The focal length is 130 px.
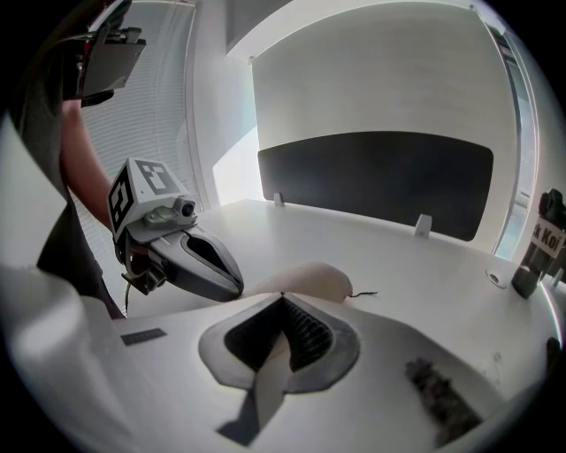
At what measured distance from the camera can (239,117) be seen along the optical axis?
2.183ft

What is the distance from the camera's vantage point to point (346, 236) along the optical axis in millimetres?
310

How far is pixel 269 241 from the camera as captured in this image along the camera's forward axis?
0.329 m

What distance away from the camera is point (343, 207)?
401 mm

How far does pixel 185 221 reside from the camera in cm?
14.2

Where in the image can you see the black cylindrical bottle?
(541,244)

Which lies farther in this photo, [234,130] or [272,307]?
[234,130]

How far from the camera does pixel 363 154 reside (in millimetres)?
298

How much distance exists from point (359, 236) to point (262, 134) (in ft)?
2.618

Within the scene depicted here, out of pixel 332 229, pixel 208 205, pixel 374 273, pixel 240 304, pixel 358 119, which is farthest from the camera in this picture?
pixel 208 205

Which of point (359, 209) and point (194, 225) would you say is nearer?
point (194, 225)

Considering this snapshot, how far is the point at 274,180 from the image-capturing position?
0.567m

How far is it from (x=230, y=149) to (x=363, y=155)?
72.2 centimetres

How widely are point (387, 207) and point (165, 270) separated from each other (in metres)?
0.450

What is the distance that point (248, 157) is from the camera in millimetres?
792

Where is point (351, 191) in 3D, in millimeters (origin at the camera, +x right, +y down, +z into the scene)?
(197, -101, 363)

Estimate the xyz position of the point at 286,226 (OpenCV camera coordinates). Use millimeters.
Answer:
(7, 1, 397)

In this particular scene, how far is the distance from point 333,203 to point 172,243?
1.384ft
